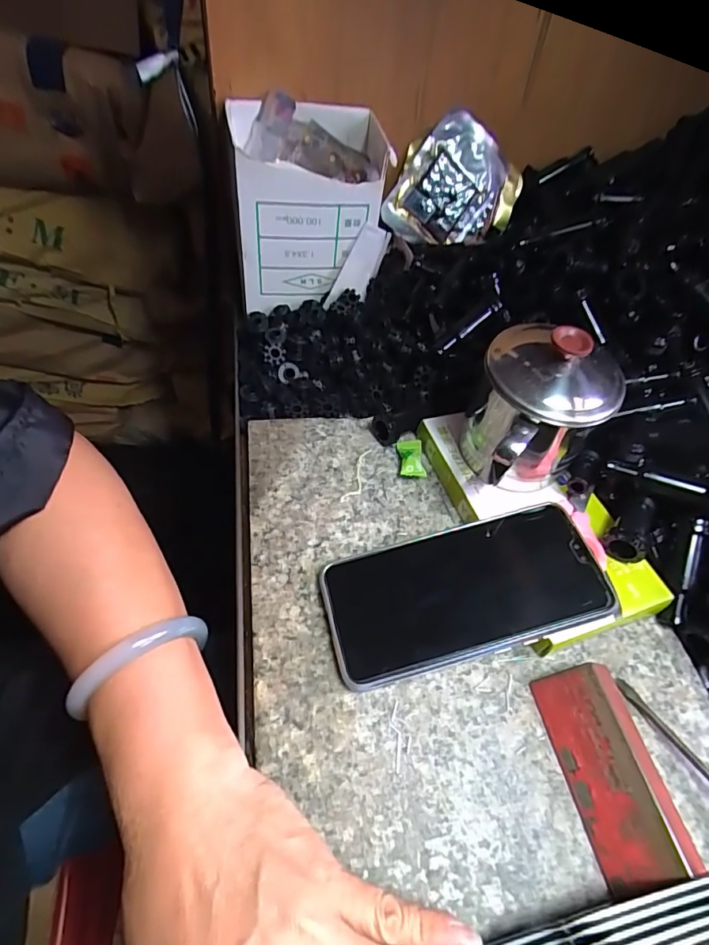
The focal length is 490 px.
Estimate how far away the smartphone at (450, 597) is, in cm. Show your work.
Edge pixels: (330, 635), (593, 555)
Actual size across the view ≈ 15.9 cm
Apparent size = √((593 − 330)² + (635 − 555)²) = 275 px
Depth = focal length × actual size / apparent size = 490 × 15.9 / 275 = 28.3 cm
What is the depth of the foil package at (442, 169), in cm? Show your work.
Edge pixels: (392, 233), (497, 144)
Actual size across the view ≈ 12.6 cm
Apparent size = √((497 − 392)² + (233 − 144)²) = 138 px
Depth = focal length × actual size / apparent size = 490 × 12.6 / 138 = 44.7 cm
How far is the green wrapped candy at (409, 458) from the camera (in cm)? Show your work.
Edge pixels: (411, 439), (411, 478)
Actual size across the view ≈ 2.9 cm
Apparent size = 478 − 439 = 39 px
Depth = focal length × actual size / apparent size = 490 × 2.9 / 39 = 36.4 cm
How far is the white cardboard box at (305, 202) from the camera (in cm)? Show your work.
Edge pixels: (293, 100), (293, 309)
Actual size across the view ≈ 17.9 cm
Apparent size = 309 − 100 = 209 px
Depth = focal length × actual size / apparent size = 490 × 17.9 / 209 = 42.0 cm
